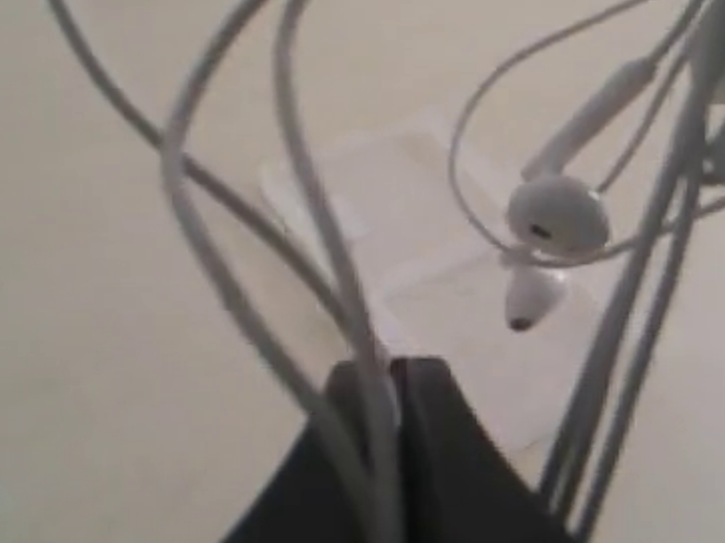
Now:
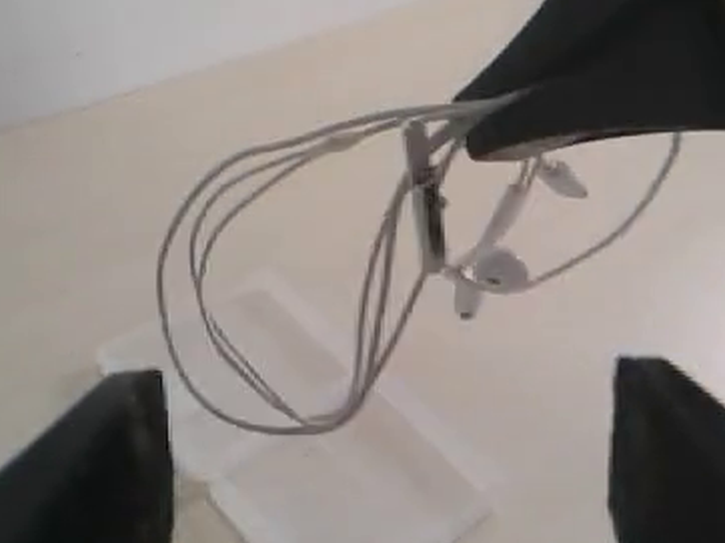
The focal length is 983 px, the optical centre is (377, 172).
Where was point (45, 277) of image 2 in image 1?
[211, 100]
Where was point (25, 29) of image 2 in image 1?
out of view
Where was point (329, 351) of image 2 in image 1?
[494, 200]
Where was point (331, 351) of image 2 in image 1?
[496, 201]
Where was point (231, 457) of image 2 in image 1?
[391, 291]
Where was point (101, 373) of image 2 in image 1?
[264, 197]
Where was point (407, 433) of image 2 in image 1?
[574, 289]
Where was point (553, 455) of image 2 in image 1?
out of view
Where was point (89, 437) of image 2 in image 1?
on the gripper
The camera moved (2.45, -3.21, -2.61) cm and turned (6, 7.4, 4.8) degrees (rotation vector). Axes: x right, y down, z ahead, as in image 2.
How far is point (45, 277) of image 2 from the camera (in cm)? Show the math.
Match in image 1: (211, 100)
Lens distortion: small
With the camera's turn undone = (211, 100) rotated by (-6, -7.4, -4.8) degrees = (76, 222)
Parallax in y = 222 - 277 = -55 px
Pixels from centre = 222 - 172 = 50 px
Depth = (focal length × move down - pixels from centre × move ahead) / parallax = (983 × (-3.21) - 50 × (-2.61)) / (-55) = (-3155.43 - (-130.5)) / (-55) = -3024.93 / (-55) = 55.0 cm
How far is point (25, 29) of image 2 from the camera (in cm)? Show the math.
Match in image 1: out of view, so can't triangulate
Depth by eye ≈ 62.1 cm
